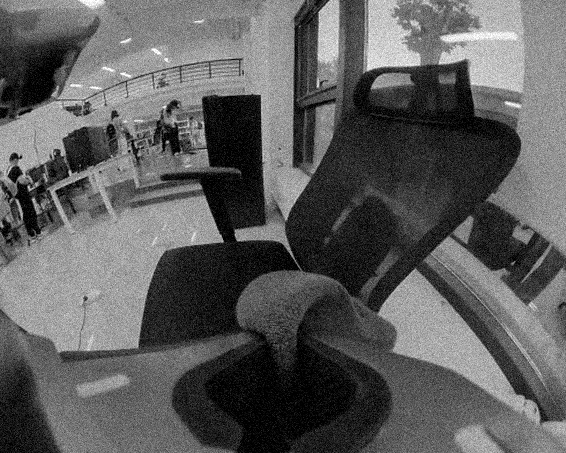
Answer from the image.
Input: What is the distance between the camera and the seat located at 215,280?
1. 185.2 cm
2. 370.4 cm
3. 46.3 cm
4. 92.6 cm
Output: 3. 46.3 cm
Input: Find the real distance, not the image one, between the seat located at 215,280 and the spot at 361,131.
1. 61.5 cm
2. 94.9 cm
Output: 1. 61.5 cm
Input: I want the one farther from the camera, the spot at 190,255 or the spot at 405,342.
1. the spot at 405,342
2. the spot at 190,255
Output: 2. the spot at 190,255
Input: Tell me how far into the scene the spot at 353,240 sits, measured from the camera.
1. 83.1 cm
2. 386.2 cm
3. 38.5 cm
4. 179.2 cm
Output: 3. 38.5 cm
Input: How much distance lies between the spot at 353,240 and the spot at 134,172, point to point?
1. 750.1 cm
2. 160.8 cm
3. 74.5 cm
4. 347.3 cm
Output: 4. 347.3 cm
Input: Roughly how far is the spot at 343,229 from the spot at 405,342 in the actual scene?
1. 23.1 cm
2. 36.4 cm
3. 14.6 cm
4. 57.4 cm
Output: 2. 36.4 cm
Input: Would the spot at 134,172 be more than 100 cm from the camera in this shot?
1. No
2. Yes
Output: 2. Yes
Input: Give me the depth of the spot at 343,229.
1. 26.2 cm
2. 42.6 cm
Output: 2. 42.6 cm
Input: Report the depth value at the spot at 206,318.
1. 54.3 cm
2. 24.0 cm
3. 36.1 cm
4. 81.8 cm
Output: 3. 36.1 cm
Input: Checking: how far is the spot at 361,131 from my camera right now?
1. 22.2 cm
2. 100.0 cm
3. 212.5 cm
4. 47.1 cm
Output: 4. 47.1 cm
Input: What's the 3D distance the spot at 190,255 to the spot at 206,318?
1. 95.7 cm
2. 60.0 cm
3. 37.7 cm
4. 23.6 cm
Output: 4. 23.6 cm
